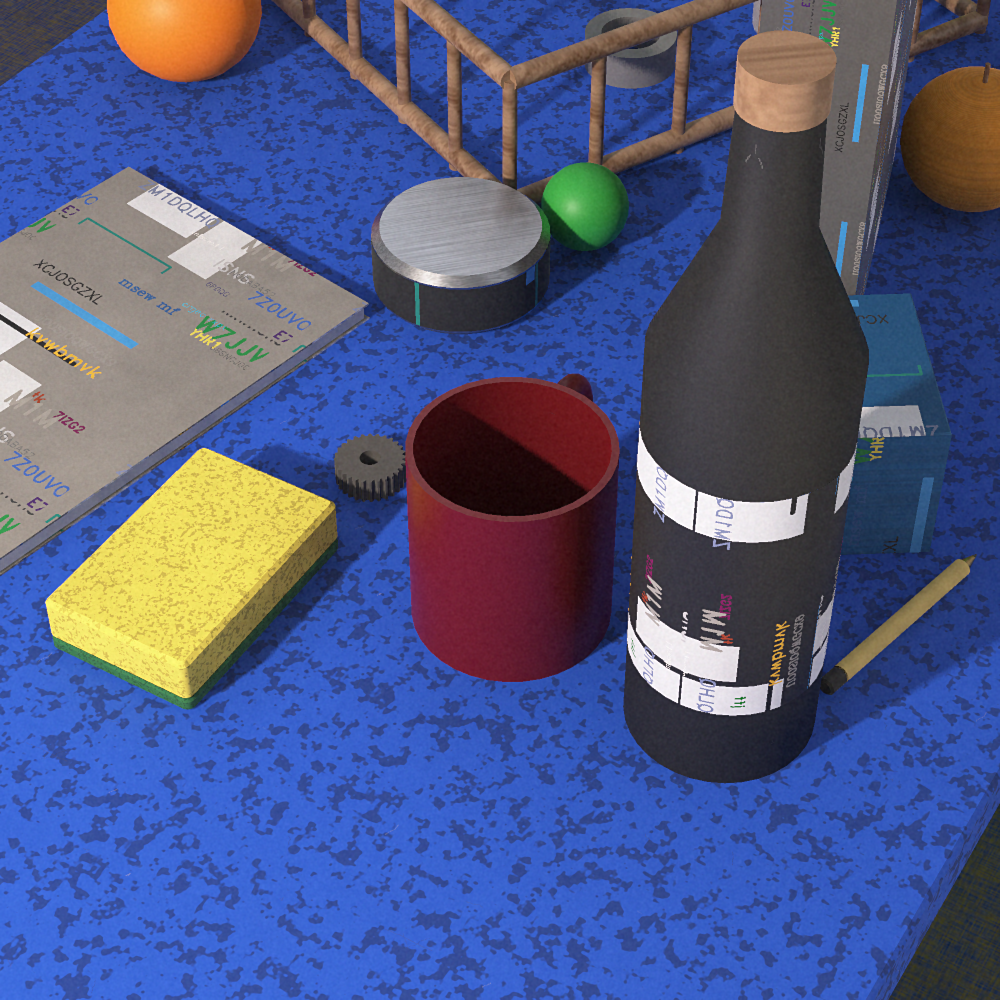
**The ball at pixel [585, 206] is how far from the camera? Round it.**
approximately 107 centimetres

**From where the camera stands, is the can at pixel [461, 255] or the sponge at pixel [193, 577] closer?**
the sponge

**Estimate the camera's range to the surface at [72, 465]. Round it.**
approximately 98 centimetres

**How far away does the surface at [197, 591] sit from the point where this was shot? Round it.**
approximately 90 centimetres

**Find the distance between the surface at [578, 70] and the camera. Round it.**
approximately 122 centimetres

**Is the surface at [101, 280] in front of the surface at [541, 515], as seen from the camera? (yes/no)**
no

